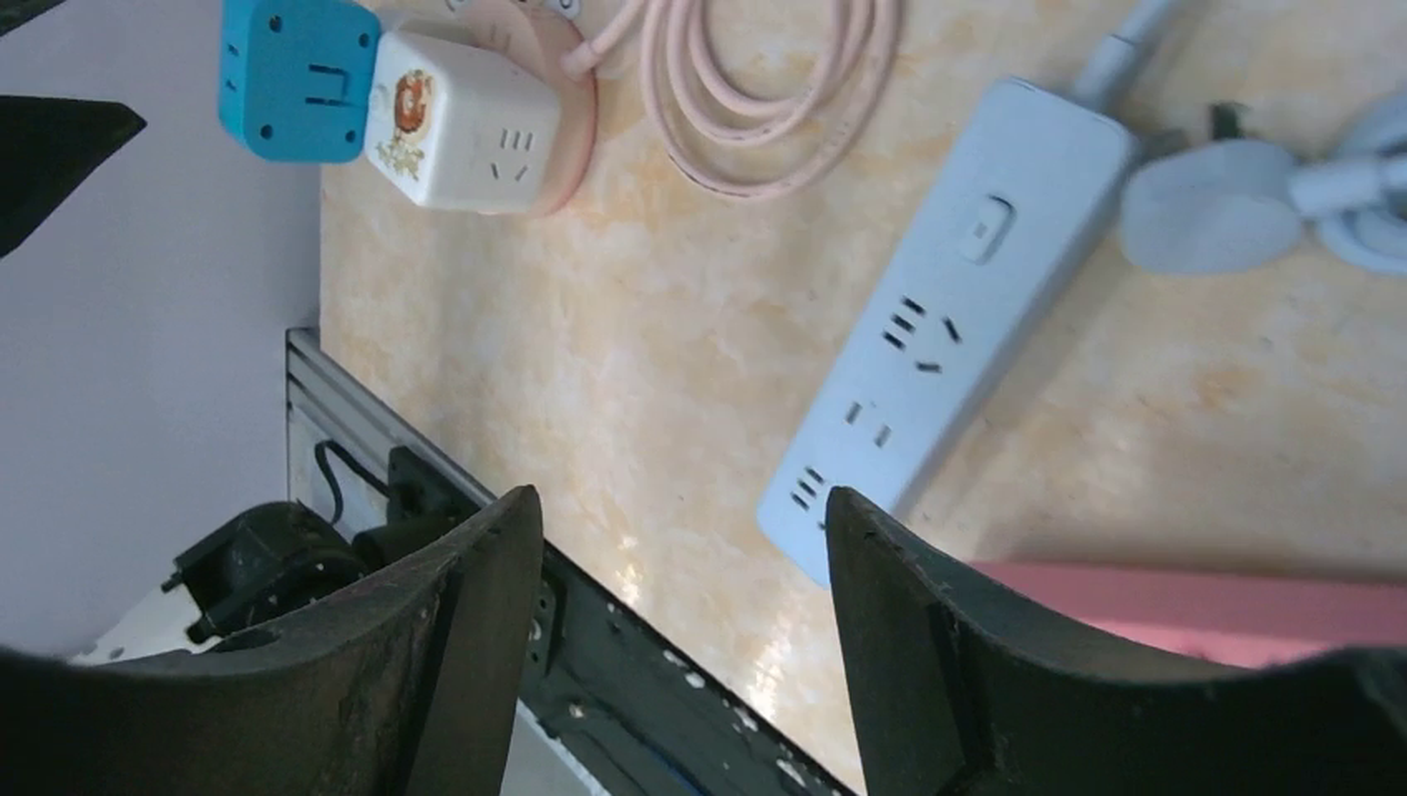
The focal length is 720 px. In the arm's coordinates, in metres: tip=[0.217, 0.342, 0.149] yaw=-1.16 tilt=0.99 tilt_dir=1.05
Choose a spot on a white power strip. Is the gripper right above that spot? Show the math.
White power strip: pixel (1009, 224)
Going straight down, the gripper lands at: (914, 435)
Gap right in the picture ≈ 0.028 m
Gap up in the picture ≈ 0.063 m
Picture right, in the arm's axes = (cos(yaw), sin(yaw)) = (cos(-1.16), sin(-1.16)) = (0.399, -0.917)
Picture up, in the arm's axes = (-sin(yaw), cos(yaw)) = (0.917, 0.399)
Move = gap right * picture right + gap up * picture up = 0.028 * (0.399, -0.917) + 0.063 * (0.917, 0.399) = (0.069, -0.001) m
New position = tip + move = (0.217, 0.342) + (0.069, -0.001) = (0.286, 0.341) m
Length of the move = sqrt(0.069^2 + (-0.001)^2) = 0.069 m
Lined up (within 0.02 m)? 0.069 >= 0.02, so no
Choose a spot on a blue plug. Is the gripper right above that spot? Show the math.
Blue plug: pixel (301, 42)
Going straight down, the gripper lands at: (914, 435)
Gap right in the picture ≈ -0.203 m
Gap up in the picture ≈ 0.138 m
Picture right, in the arm's axes = (cos(yaw), sin(yaw)) = (cos(-1.16), sin(-1.16)) = (0.399, -0.917)
Picture up, in the arm's axes = (-sin(yaw), cos(yaw)) = (0.917, 0.399)
Move = gap right * picture right + gap up * picture up = -0.203 * (0.399, -0.917) + 0.138 * (0.917, 0.399) = (0.046, 0.241) m
New position = tip + move = (0.217, 0.342) + (0.046, 0.241) = (0.263, 0.583) m
Length of the move = sqrt(0.046^2 + 0.241^2) = 0.245 m
Lined up (within 0.02 m)? 0.245 >= 0.02, so no
